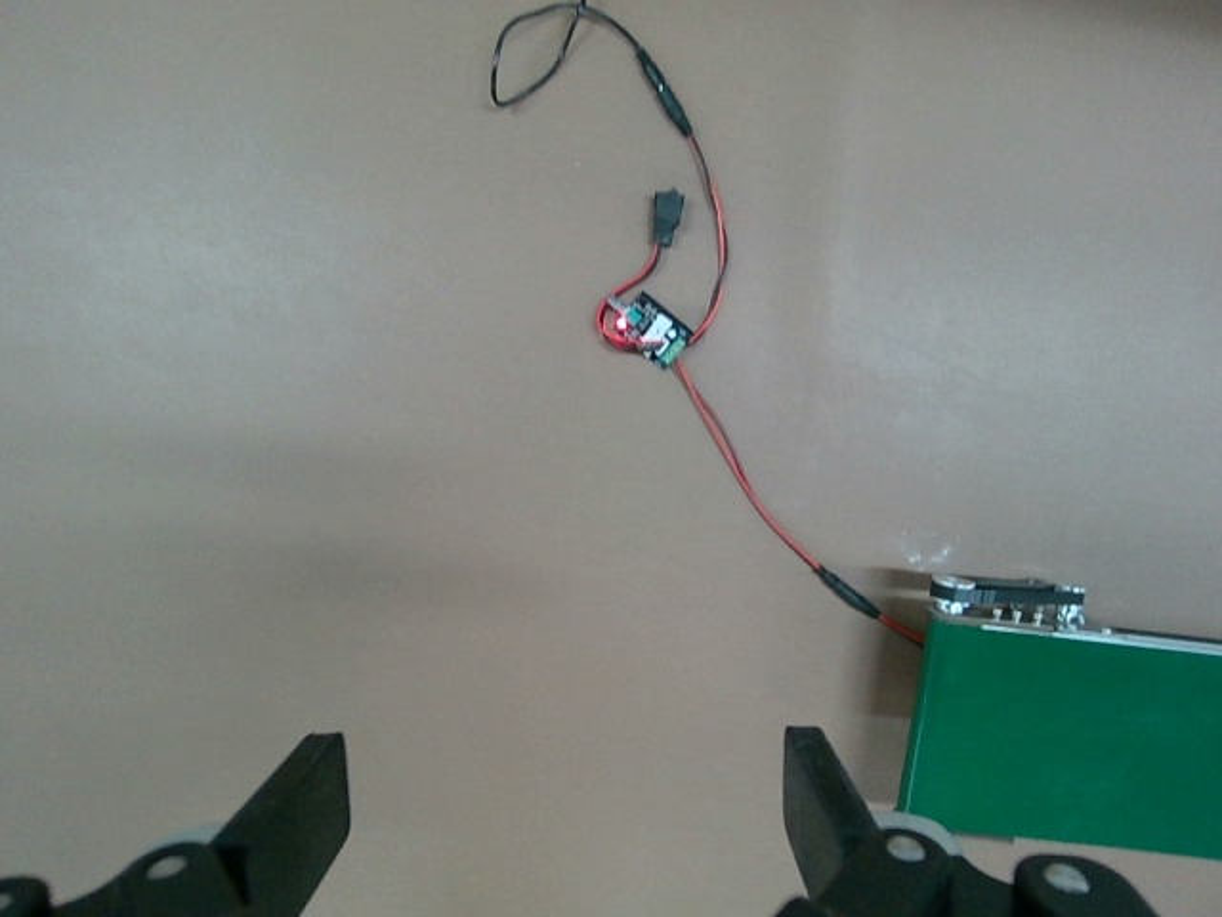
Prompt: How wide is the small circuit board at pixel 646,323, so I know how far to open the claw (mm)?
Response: 35

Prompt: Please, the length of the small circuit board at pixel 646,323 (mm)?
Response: 52

